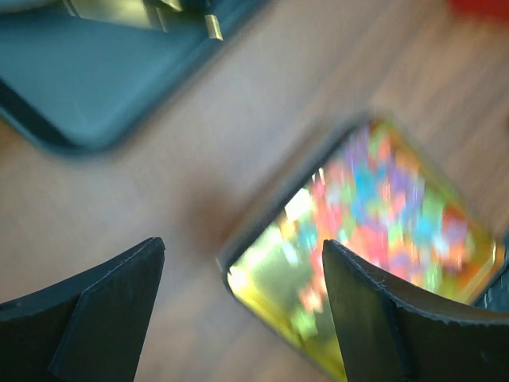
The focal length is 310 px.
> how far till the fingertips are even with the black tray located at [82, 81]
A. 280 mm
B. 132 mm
B
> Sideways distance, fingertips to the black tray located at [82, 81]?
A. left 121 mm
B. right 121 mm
A
